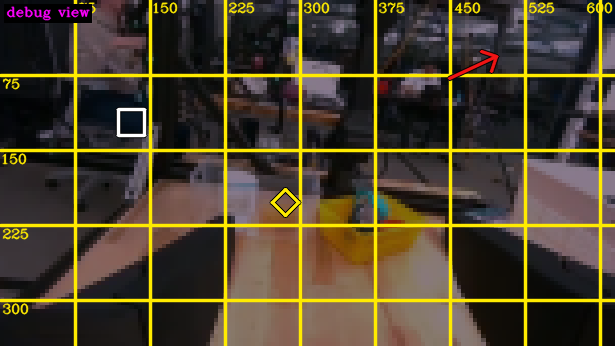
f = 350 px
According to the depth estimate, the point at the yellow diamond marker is 0.5 meters from the camera.
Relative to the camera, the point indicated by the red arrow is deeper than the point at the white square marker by 2.3 meters.
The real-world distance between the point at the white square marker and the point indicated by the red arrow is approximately 4.3 meters.
